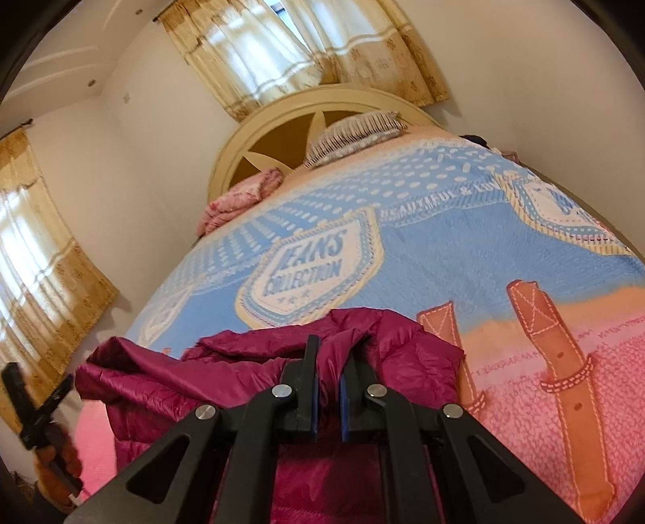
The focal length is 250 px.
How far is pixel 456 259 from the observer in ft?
0.995

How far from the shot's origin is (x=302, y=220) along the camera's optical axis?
0.708 meters

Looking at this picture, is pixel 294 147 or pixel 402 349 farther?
pixel 294 147

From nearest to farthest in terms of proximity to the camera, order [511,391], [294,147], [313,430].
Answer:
[313,430], [511,391], [294,147]

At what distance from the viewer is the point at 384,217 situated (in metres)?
0.488

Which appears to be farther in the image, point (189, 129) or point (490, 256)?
point (189, 129)

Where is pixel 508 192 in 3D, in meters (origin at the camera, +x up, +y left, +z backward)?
(0.162, -0.344, -0.352)

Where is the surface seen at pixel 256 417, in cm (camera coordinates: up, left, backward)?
(-3.9, 1.9, -6.0)

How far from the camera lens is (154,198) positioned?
1948 mm

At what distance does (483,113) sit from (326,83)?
1076 millimetres

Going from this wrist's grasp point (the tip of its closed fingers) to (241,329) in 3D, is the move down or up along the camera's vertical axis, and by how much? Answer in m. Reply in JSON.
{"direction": "down", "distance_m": 0.057}

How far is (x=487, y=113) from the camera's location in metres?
1.131

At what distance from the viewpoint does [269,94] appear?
1.339 meters

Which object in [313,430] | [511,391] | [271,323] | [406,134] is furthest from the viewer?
[406,134]

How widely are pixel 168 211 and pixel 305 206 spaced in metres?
1.973

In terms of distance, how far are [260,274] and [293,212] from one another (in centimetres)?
33.3

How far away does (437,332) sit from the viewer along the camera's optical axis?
0.241 m

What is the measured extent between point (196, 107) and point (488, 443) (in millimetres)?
2220

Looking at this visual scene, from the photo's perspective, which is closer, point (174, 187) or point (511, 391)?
point (511, 391)

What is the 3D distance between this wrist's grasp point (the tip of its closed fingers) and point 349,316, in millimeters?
149

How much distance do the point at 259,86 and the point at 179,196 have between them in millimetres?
1220

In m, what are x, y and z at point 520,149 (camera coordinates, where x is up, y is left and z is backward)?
(0.934, -1.420, -1.200)

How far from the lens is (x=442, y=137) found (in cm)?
84.0

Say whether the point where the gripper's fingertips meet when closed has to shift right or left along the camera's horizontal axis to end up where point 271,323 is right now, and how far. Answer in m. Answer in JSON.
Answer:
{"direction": "left", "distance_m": 0.089}

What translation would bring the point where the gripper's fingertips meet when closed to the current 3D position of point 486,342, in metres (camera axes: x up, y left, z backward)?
(-0.026, -0.157, -0.070)

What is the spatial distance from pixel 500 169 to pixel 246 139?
5.353 ft

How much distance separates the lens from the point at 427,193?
48.7 cm
